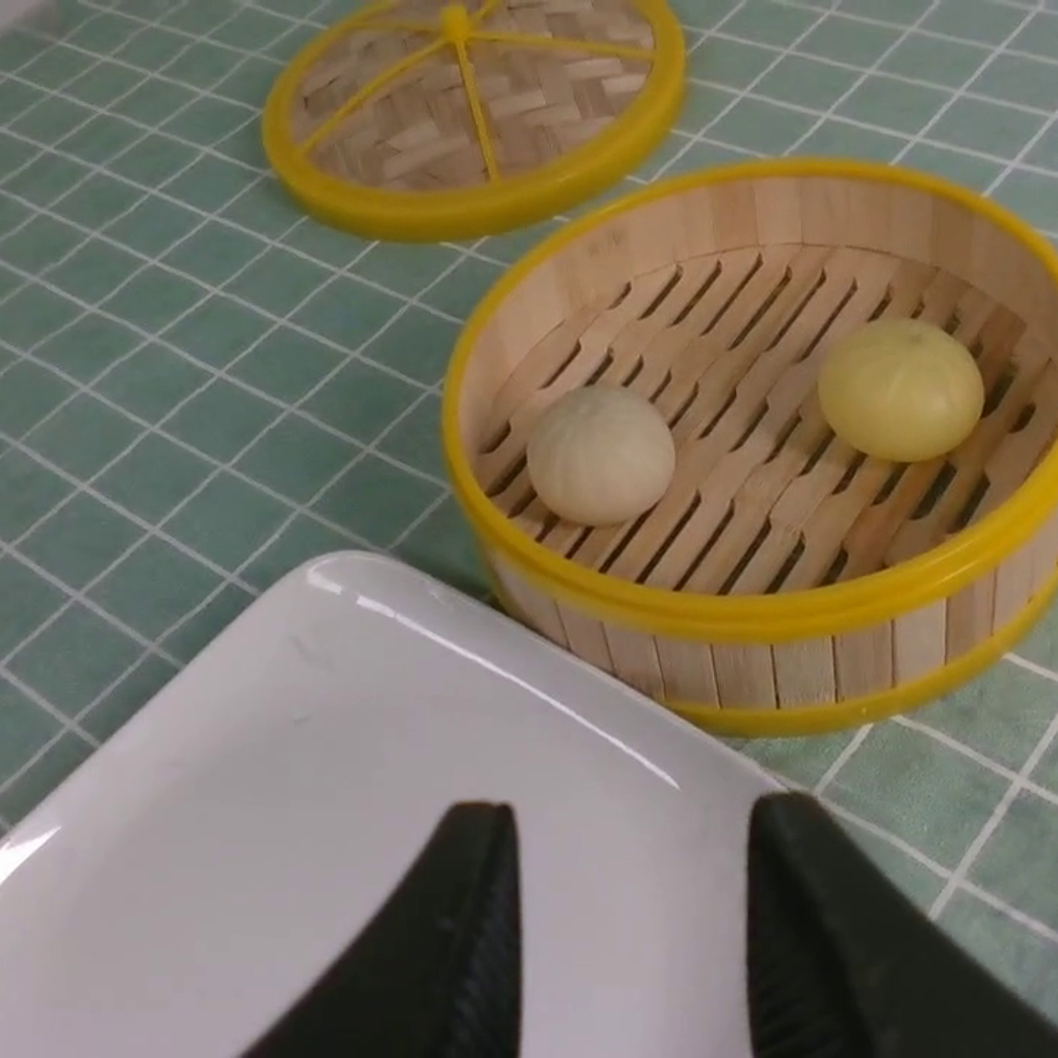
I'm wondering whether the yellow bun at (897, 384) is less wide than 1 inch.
No.

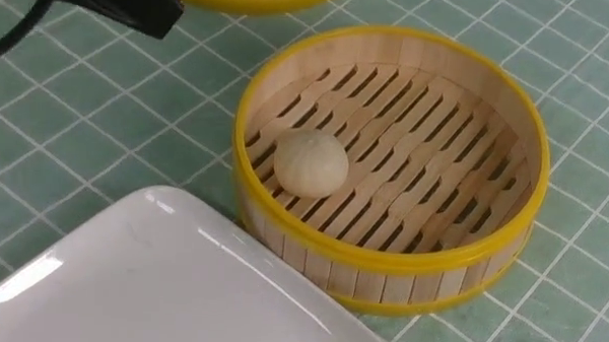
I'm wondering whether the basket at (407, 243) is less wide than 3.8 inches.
No.

